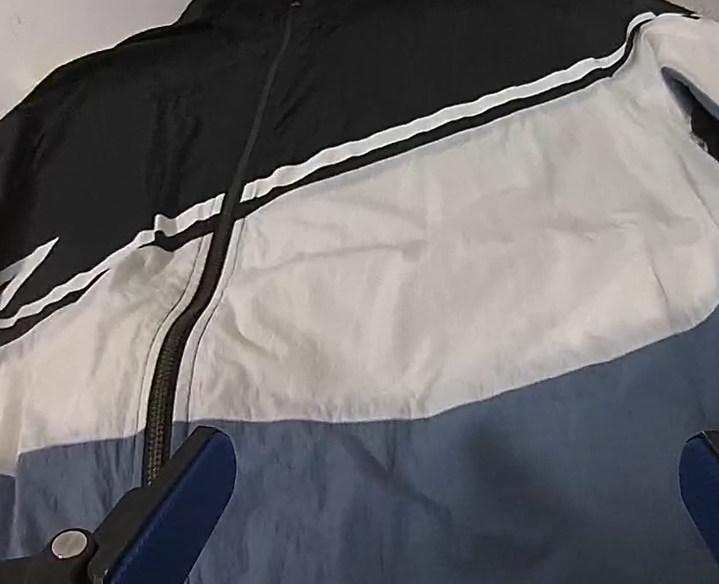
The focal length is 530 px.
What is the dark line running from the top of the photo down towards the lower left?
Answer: It is a zipper.
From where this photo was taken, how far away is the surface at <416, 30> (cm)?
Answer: Approx. 42.6 centimetres
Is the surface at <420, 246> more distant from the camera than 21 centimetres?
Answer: Yes
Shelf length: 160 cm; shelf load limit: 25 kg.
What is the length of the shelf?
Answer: 160 cm
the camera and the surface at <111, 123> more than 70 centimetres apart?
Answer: No
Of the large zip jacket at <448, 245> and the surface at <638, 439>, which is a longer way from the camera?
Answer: The large zip jacket at <448, 245>
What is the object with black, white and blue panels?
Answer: It is a jacket.
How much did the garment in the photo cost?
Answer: Can't tell from the photo.
